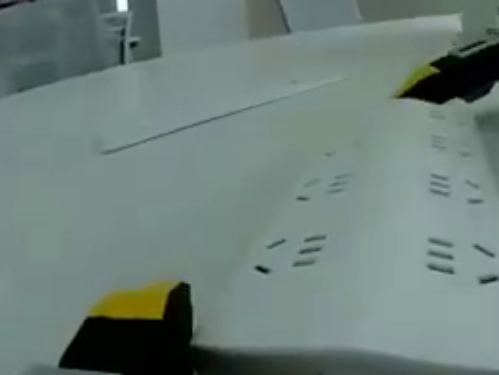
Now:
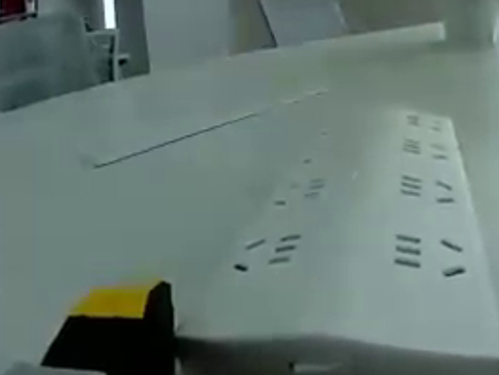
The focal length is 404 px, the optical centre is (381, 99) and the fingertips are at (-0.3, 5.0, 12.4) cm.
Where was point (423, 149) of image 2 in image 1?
[450, 146]
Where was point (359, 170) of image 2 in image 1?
[385, 166]
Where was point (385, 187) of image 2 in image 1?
[413, 185]
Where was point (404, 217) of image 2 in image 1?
[435, 219]
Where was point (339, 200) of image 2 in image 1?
[366, 199]
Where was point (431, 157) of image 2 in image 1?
[458, 154]
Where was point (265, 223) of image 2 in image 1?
[287, 221]
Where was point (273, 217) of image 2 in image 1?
[295, 215]
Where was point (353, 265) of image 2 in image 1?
[382, 270]
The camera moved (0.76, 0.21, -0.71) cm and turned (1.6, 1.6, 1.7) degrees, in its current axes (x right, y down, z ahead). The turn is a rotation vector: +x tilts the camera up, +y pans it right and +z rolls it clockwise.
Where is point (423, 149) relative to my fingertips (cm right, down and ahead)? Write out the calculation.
Same point in image 1: (450, 146)
Lens distortion: small
Corrected for the turn = (450, 146) rotated by (-1.6, -1.6, -1.7) degrees = (440, 155)
Parallax in x = 440 - 423 = 17 px
Pixels from centre = 440 - 381 = 59 px
Depth = (focal length · move right - pixels from centre · move ahead) / parallax = (404 · 0.76 - 59 · (-0.71)) / 17 = (307.04 - (-41.89)) / 17 = 348.93 / 17 = 20.5 cm
Right of the camera = (x - centre x) · depth / focal length = (423 - 381) · 20.5 / 404 = 2.1 cm
Down from the camera = (y - centre y) · depth / focal length = (149 - 99) · 20.5 / 404 = 2.5 cm
From the fingertips = (right, down, depth) - fingertips = (2.1, 2.5, 20.5) - (-0.3, 5.0, 12.4) = (2.4, -2.5, 8.1) cm
Between the fingers? no
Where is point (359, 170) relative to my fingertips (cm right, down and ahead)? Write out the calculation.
Same point in image 1: (385, 166)
Lens distortion: small
Corrected for the turn = (385, 166) rotated by (-1.6, -1.6, -1.7) degrees = (376, 178)
Parallax in x = 376 - 359 = 17 px
Pixels from centre = 376 - 381 = -5 px
Depth = (focal length · move right - pixels from centre · move ahead) / parallax = (404 · 0.76 - (-5) · (-0.71)) / 17 = (307.04 - 3.55) / 17 = 303.49 / 17 = 17.9 cm
Right of the camera = (x - centre x) · depth / focal length = (359 - 381) · 17.9 / 404 = -1.0 cm
Down from the camera = (y - centre y) · depth / focal length = (170 - 99) · 17.9 / 404 = 3.1 cm
From the fingertips = (right, down, depth) - fingertips = (-1.0, 3.1, 17.9) - (-0.3, 5.0, 12.4) = (-0.7, -1.9, 5.5) cm
Between the fingers? no
